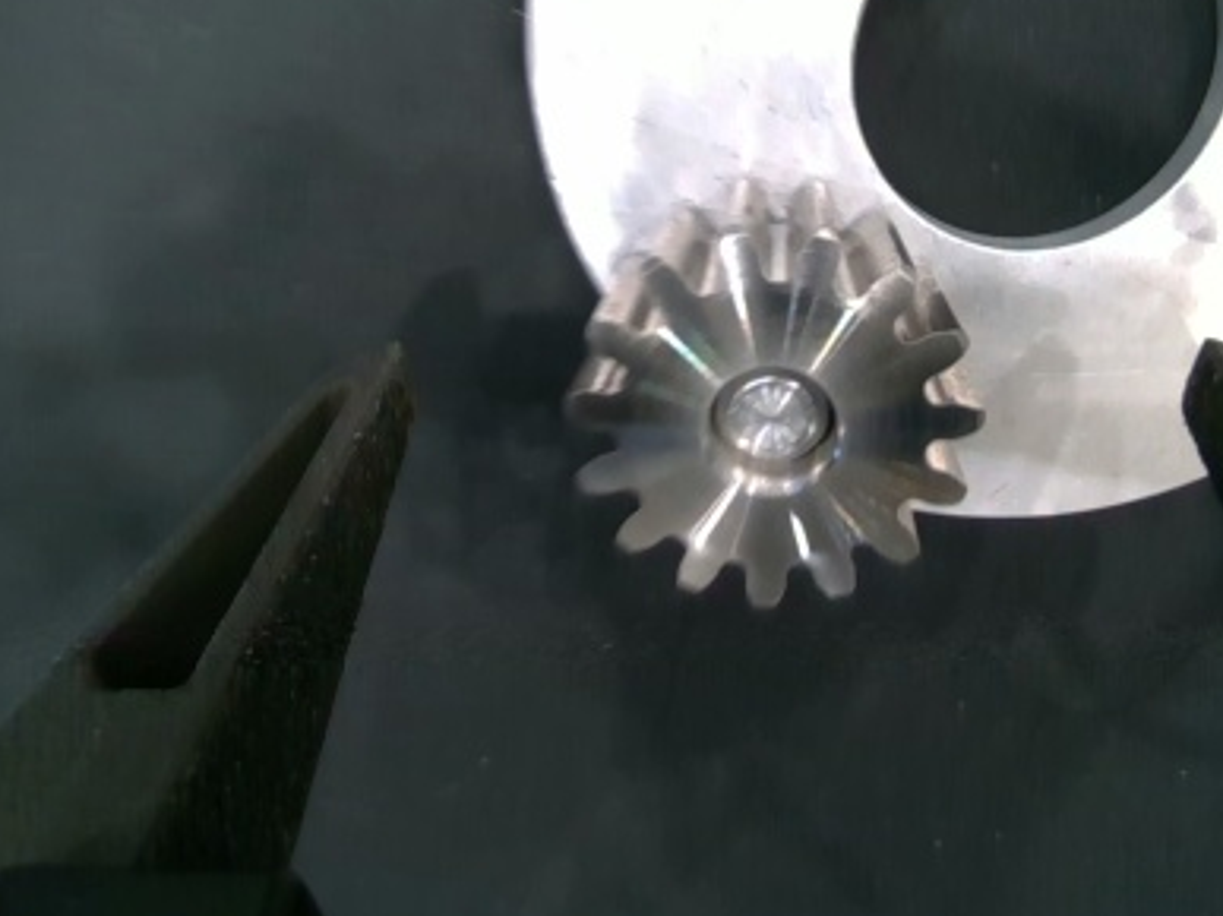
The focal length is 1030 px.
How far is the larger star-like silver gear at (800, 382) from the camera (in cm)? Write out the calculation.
Physical span: about 4.2 cm
Endpoints: (635, 493), (938, 291)
Apparent span = sqrt((938 - 635)^2 + (493 - 291)^2) = 364 px
Distance = focal length * physical span / apparent span = 1030 * 4.2 / 364 = 11.9 cm
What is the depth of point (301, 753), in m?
0.091
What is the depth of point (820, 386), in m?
0.115
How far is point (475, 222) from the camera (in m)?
0.159
